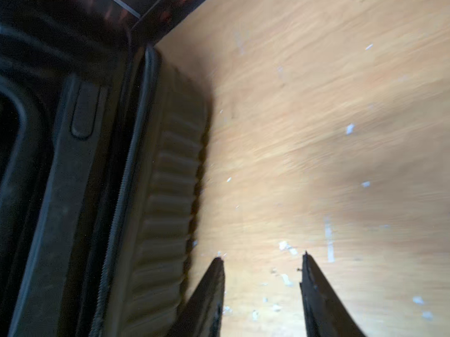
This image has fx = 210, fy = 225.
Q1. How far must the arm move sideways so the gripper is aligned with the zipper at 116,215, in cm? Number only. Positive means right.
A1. -11.2

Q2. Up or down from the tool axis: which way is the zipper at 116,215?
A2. down

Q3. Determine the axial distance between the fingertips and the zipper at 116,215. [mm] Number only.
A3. 66

